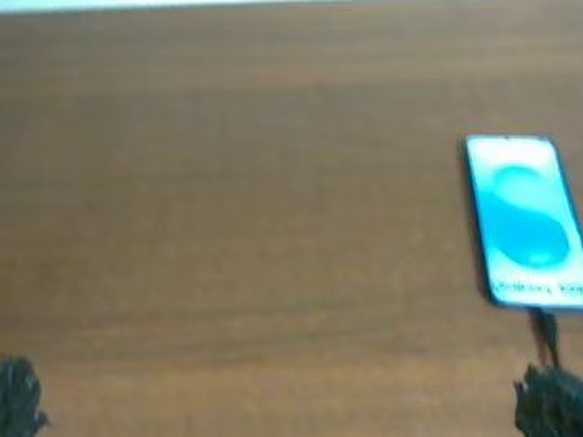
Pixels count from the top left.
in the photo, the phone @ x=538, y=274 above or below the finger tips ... Above
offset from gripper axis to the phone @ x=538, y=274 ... Right: 7 in, down: 6 in
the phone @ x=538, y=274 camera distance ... 15 in
